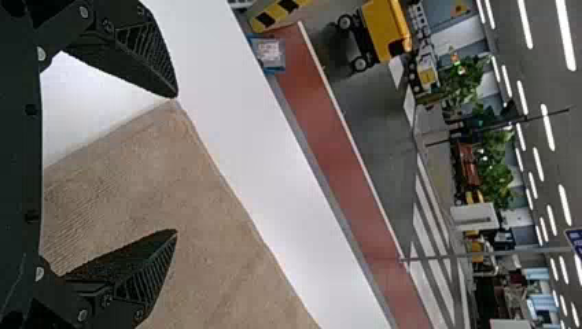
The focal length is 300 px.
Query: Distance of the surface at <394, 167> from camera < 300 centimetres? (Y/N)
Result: N
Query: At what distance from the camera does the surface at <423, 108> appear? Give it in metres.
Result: about 7.964 metres
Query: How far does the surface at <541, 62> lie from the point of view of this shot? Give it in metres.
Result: about 6.292 metres
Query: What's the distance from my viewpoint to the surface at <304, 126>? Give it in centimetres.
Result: about 228.2 centimetres
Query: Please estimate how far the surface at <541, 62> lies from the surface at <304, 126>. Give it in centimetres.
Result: about 687.3 centimetres
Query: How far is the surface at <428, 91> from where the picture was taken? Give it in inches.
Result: about 312.4 inches
